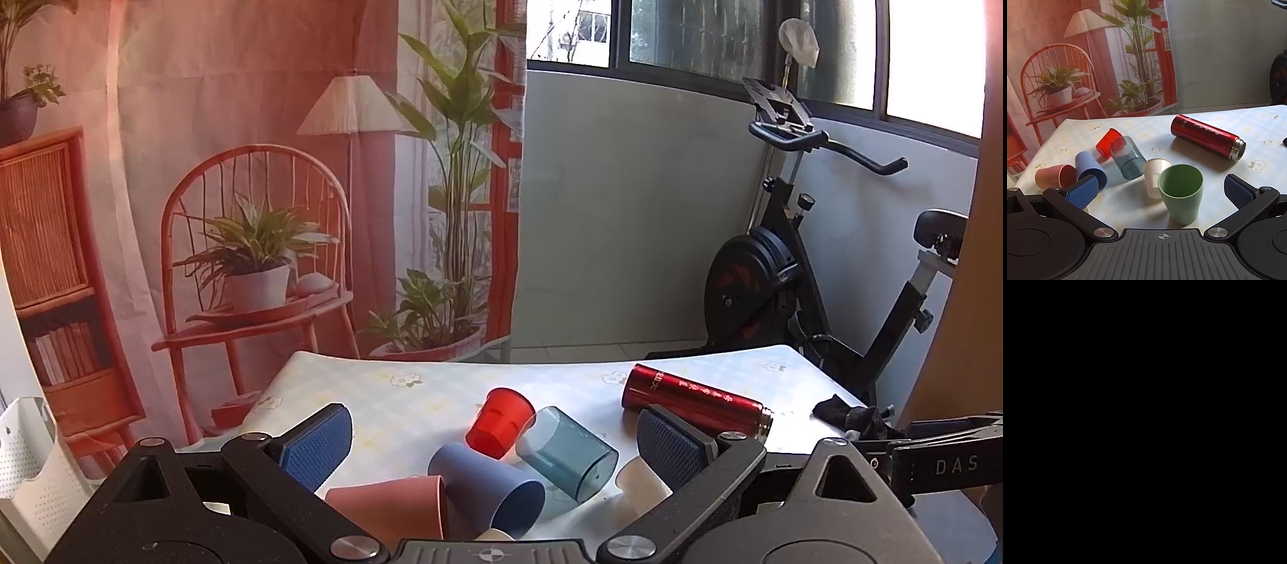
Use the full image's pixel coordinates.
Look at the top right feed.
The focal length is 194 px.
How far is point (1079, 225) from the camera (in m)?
0.059
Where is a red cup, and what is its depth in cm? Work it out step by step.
Pixel: (1108, 142)
Edge pixels: (1100, 154), (1118, 131)
Span in pixels = √((1118 − 1100)² + (154 − 131)²) = 29 px
Physical span ≈ 7.8 cm
Depth = focal length × physical span / span in pixels = 194 × 7.8 / 29 = 52.2 cm
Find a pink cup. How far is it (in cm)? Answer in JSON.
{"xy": [1052, 176], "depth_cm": 38.1}
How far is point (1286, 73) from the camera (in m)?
1.040
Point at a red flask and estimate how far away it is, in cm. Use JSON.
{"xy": [1206, 136], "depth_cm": 45.4}
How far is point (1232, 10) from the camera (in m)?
1.149
